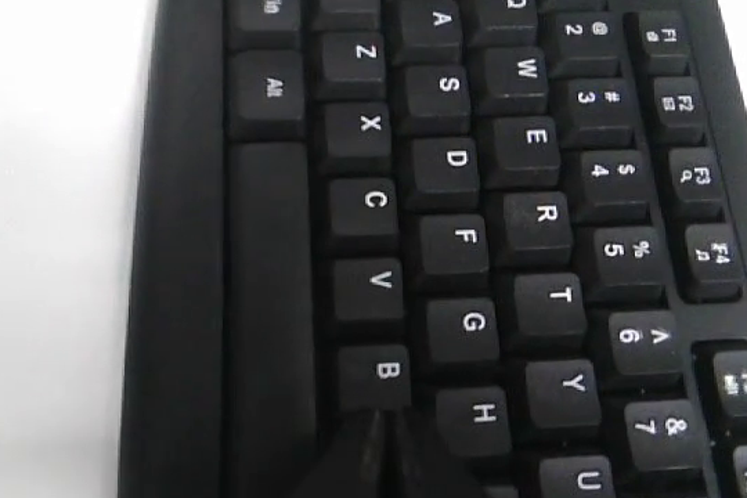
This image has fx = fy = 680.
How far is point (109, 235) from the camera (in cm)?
15.9
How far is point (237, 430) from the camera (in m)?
0.133
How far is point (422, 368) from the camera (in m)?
0.138
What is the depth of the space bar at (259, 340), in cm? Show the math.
Physical size ≈ 1.7 cm
Endpoints: (227, 340), (313, 341)
Size in the image = √((313 - 227)² + (341 - 340)²) = 86 px
Depth = focal length · physical size / size in the image = 680 · 1.7 / 86 = 13.4 cm
